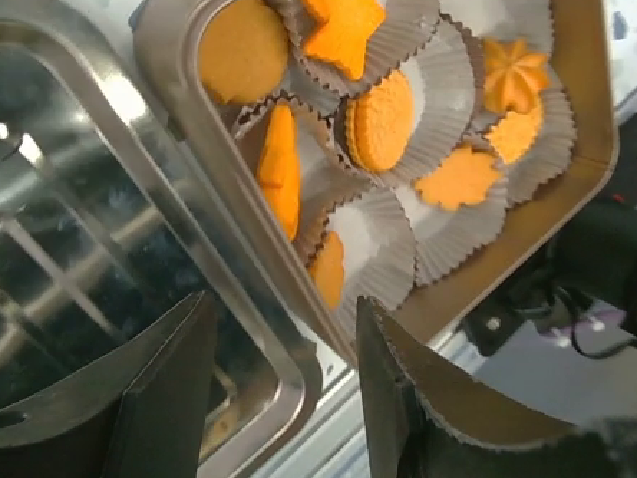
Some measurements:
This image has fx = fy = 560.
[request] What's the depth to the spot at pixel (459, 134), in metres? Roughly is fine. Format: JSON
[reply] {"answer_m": 0.28}
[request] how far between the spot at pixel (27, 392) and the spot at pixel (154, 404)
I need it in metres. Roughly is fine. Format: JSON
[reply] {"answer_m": 0.18}
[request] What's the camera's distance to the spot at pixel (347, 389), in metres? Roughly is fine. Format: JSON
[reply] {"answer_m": 0.34}
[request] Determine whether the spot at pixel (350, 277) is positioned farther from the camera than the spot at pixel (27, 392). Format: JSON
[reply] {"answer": true}
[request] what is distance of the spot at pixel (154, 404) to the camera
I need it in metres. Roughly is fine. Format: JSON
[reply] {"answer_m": 0.09}
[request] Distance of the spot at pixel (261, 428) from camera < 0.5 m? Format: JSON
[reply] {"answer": true}
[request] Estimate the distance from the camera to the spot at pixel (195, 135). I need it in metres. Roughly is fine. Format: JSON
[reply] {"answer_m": 0.20}
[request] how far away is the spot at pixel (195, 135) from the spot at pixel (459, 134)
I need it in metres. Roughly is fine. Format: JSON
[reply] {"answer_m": 0.14}
